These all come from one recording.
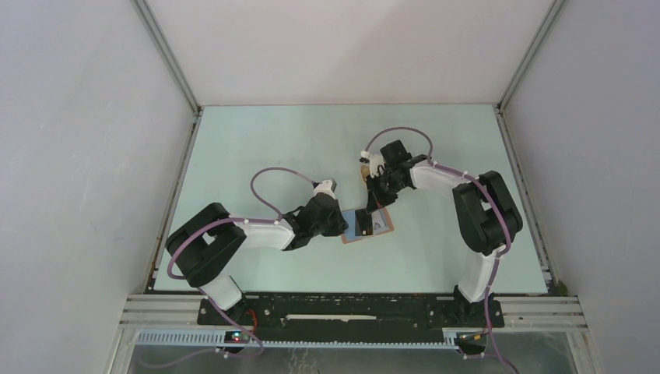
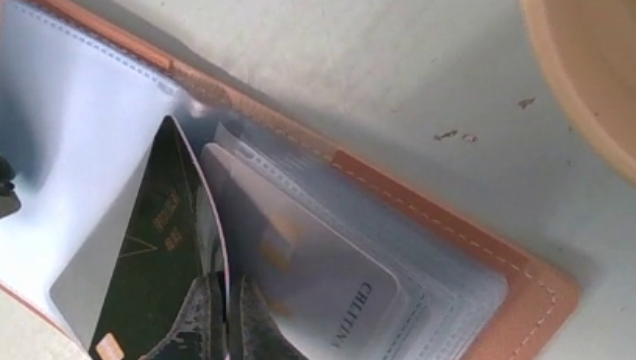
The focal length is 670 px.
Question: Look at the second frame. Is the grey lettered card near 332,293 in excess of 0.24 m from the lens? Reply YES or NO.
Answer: NO.

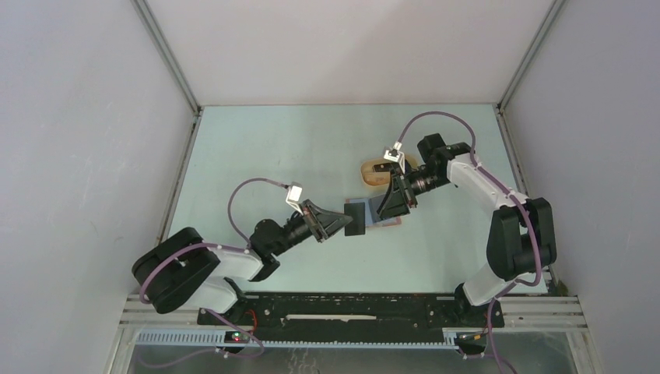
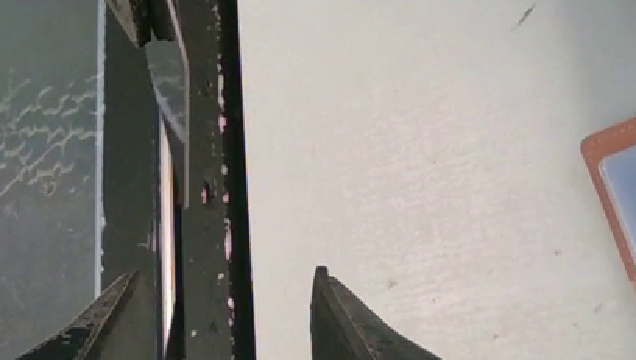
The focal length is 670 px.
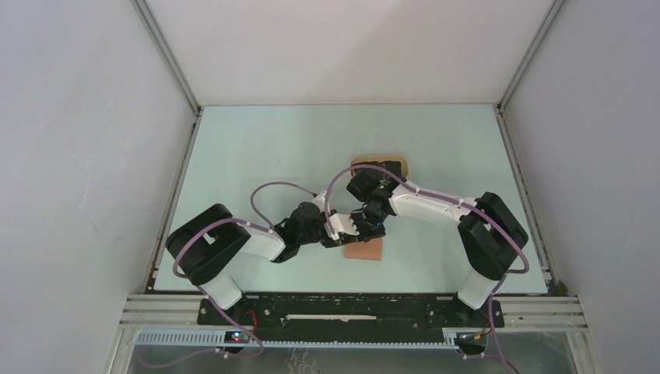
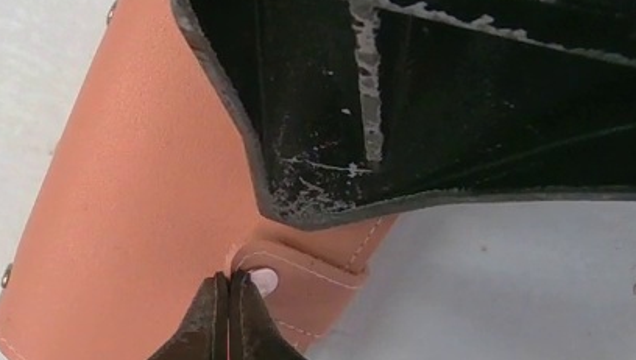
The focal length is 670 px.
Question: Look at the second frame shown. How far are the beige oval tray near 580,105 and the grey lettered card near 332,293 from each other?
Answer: 0.069 m.

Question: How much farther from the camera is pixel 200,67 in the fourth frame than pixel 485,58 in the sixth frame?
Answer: 0.352 m.

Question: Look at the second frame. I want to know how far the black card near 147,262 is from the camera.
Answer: 0.169 m.

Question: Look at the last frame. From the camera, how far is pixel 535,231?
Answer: 0.186 m.

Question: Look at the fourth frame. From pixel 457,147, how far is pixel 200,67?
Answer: 0.193 m.

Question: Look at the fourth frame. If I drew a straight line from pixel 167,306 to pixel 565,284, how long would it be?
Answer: 0.234 m.

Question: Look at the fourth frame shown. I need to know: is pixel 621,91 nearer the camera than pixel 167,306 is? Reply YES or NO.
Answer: YES.

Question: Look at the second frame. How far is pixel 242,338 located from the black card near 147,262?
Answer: 0.074 m.

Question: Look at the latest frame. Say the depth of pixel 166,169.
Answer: 0.144 m.

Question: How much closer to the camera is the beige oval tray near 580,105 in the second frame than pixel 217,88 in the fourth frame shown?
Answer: 0.337 m.

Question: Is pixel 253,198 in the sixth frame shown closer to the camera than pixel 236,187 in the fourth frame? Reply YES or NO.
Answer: YES.

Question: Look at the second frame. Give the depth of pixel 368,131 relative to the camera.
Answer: 0.147 m.

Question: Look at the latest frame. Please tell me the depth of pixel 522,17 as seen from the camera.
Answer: 0.061 m.

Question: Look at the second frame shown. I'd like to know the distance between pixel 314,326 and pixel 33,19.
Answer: 0.101 m.

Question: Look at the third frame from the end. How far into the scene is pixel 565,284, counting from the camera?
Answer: 0.277 m.

